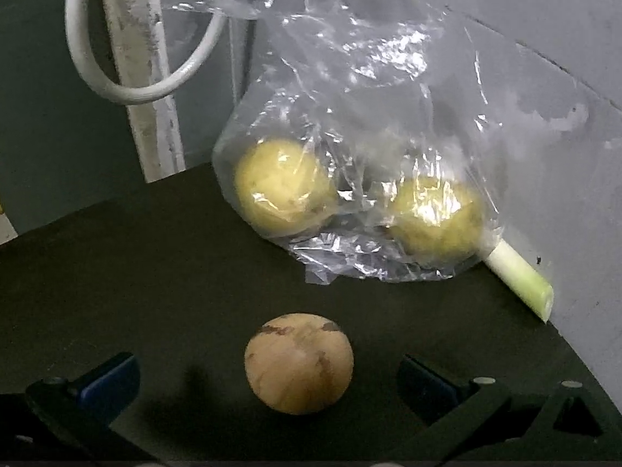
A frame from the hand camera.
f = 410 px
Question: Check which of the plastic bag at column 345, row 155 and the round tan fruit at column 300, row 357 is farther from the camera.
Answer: The plastic bag sits farther back.

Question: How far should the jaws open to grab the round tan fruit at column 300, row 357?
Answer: Probably around 5.0 cm.

